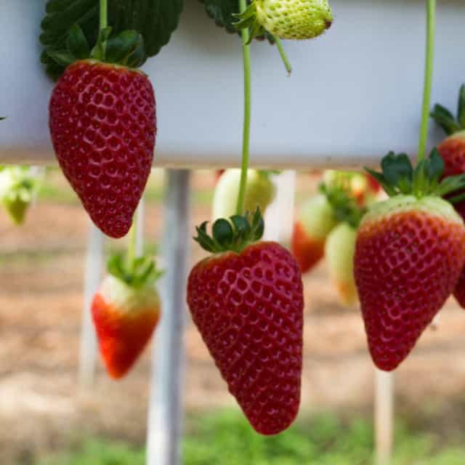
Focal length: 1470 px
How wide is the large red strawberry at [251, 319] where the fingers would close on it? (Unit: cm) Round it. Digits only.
3

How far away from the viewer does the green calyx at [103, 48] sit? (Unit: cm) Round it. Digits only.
42

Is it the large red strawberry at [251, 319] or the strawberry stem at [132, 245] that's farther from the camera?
strawberry stem

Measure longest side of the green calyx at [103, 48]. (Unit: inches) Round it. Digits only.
1

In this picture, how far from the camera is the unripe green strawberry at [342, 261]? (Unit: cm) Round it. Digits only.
68

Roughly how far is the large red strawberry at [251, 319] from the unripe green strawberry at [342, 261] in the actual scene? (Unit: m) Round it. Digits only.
0.26

